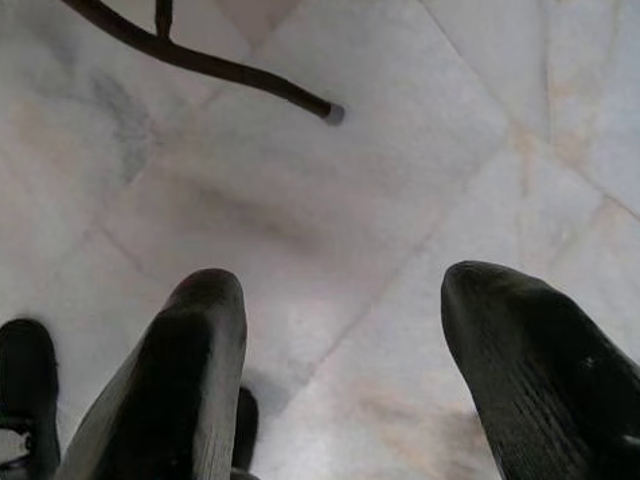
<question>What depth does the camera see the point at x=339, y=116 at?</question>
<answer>In this image, the depth of the point at x=339, y=116 is roughly 68.4 cm.</answer>
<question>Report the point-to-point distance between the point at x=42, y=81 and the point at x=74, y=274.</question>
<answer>The vector from the point at x=42, y=81 to the point at x=74, y=274 has a length of 25.1 cm.</answer>
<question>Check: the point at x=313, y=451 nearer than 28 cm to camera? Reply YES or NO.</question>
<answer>NO.</answer>
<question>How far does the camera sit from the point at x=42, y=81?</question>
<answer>From the viewpoint of this photo, the point at x=42, y=81 is 66.4 cm away.</answer>
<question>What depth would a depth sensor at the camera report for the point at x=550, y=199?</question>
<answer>The point at x=550, y=199 sits 70.1 cm from the camera.</answer>
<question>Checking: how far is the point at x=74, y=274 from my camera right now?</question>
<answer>The point at x=74, y=274 is at a depth of 63.3 cm.</answer>
